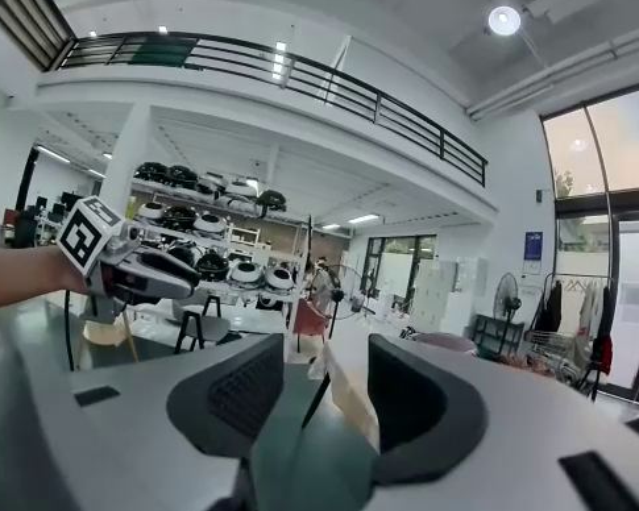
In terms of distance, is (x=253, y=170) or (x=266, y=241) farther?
(x=266, y=241)

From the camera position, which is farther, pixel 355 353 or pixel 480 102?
pixel 480 102

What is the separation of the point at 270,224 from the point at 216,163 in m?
3.406

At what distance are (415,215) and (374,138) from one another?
10.206 ft

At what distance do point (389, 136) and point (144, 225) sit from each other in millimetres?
2843

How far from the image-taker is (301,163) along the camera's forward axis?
3.063m

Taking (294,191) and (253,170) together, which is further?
(294,191)

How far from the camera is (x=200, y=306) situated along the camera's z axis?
181.8 centimetres

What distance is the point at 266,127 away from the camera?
1738mm

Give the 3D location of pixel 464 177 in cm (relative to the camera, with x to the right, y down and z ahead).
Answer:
(222.4, -117.3, 250.5)

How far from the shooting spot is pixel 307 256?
6.906 ft

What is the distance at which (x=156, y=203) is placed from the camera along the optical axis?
1748mm

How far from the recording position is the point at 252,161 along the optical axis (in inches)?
126.59

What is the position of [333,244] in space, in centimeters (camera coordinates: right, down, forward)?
(51.2, -39.5, 701.2)

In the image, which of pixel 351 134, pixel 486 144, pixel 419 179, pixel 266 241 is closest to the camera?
pixel 351 134

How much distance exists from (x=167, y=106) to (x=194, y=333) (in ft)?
7.107

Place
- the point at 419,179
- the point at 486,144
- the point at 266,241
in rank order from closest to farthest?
the point at 419,179 < the point at 486,144 < the point at 266,241

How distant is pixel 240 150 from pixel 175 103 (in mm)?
1472

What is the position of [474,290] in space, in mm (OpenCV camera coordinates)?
(2630, 634, 2867)

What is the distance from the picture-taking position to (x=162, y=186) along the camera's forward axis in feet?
5.181

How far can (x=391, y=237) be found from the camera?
600.4cm

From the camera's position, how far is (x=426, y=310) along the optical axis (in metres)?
3.746

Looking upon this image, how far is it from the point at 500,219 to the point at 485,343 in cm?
220.9
